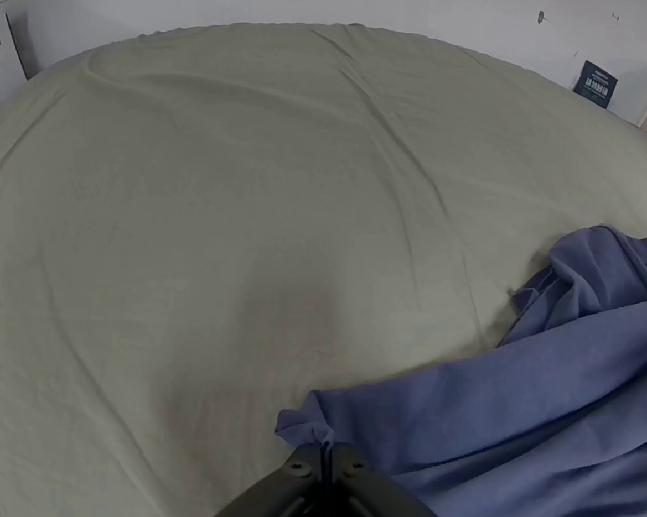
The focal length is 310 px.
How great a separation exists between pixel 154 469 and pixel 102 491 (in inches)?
1.22

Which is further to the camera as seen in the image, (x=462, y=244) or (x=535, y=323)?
(x=462, y=244)

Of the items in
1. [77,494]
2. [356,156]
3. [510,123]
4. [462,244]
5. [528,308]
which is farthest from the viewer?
[510,123]

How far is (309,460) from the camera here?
0.271 ft

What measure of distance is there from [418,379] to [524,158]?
27.2 cm

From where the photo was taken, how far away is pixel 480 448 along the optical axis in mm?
124

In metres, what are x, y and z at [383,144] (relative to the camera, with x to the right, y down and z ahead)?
(0.049, -0.096, 0.250)

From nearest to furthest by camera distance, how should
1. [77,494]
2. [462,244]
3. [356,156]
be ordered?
[77,494] → [462,244] → [356,156]

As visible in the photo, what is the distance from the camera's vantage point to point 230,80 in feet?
1.080

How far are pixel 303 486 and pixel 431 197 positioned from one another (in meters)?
0.195

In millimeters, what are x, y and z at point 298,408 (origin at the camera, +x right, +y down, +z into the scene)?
(-11, 63, 123)

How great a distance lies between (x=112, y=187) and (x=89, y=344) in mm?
129

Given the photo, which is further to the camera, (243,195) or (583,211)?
(583,211)

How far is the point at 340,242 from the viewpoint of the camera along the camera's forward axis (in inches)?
7.08

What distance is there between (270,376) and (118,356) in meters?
0.079

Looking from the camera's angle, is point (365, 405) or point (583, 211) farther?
point (583, 211)

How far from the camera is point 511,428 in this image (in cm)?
12.7

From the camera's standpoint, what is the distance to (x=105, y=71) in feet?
1.360

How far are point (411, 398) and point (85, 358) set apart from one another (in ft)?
0.540

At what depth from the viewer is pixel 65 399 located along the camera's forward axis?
0.112 meters

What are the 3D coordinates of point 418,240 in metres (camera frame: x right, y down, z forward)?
(0.057, -0.012, 0.185)

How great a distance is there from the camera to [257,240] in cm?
17.7

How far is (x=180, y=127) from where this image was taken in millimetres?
255
